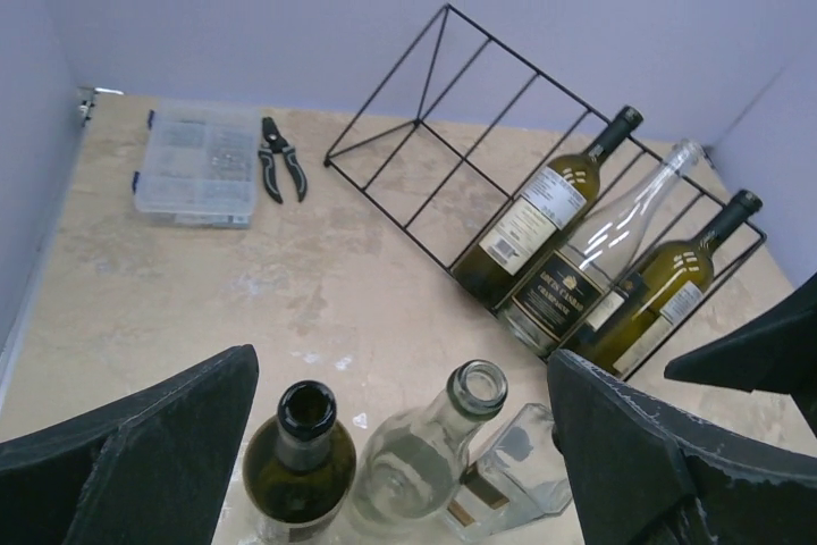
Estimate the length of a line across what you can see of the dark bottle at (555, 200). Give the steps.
True span ~ 29.1 cm
Opposite edges: (472, 294), (636, 110)
Span in pixels = sqrt((636 - 472)**2 + (294 - 110)**2) = 246 px
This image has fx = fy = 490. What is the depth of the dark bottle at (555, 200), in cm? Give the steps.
Depth = focal length * true span / span in pixels = 490 * 29.1 / 246 = 58.0 cm
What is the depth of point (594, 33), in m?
0.792
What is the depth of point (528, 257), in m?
0.594
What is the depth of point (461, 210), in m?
0.753
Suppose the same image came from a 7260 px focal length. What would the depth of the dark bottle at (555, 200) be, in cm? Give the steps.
Depth = focal length * true span / span in pixels = 7260 * 29.1 / 246 = 858.8 cm
